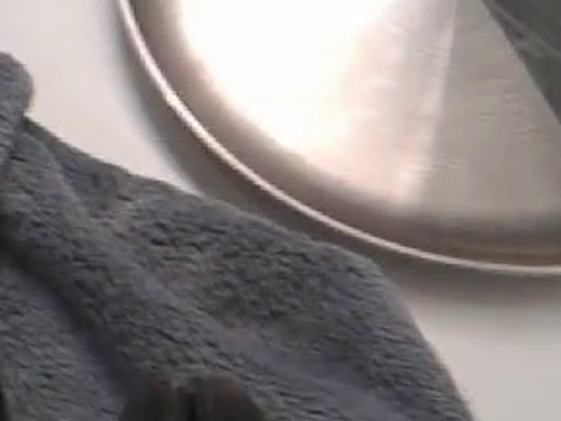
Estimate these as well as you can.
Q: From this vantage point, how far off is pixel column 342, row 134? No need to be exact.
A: Approximately 13in.
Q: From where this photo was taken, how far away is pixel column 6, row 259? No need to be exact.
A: Close to 9in.
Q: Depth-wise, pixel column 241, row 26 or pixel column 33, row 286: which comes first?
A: Pixel column 33, row 286, by the look of it.
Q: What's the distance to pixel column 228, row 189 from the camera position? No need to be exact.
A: 13in or so.
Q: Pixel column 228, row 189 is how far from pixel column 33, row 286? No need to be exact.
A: Roughly 5in.
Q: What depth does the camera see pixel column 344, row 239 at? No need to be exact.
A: That's 12in.
